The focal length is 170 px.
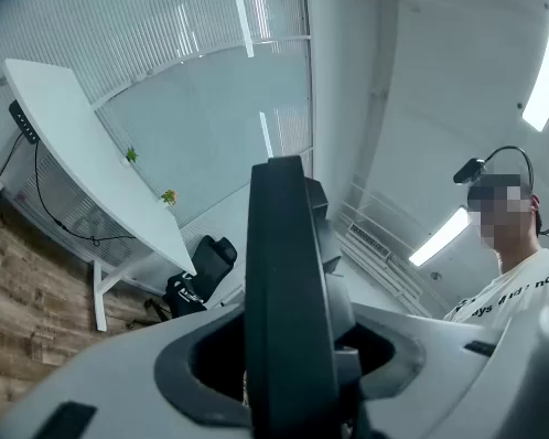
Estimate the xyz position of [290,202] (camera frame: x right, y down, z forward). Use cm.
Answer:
(0.9, -0.9, 9.0)

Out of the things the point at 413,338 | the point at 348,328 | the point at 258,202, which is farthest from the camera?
the point at 258,202

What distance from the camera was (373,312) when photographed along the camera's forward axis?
2.85 inches

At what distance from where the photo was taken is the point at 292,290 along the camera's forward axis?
65 millimetres

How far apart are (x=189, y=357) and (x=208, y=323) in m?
0.024

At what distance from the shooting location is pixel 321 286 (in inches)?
2.58

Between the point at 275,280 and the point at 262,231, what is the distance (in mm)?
25

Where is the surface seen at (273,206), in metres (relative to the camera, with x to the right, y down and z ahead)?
(0.000, -0.007, 0.089)

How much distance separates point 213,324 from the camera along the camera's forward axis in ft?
0.232

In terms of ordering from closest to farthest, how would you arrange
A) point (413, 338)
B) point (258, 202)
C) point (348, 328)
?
point (413, 338)
point (348, 328)
point (258, 202)

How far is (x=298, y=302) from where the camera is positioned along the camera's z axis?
0.204 feet

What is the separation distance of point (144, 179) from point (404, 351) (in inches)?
26.88

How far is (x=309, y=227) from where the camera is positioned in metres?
0.081

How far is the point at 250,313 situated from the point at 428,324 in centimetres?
8.1

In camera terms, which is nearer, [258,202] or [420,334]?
[420,334]

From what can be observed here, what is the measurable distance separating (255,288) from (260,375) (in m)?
0.035

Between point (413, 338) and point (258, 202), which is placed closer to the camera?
point (413, 338)

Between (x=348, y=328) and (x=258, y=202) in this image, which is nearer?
(x=348, y=328)

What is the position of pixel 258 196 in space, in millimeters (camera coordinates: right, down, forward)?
(-9, -13, 93)

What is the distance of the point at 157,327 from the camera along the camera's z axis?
2.54 inches

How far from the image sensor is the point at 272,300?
63mm

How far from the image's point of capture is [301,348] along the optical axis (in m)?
0.052
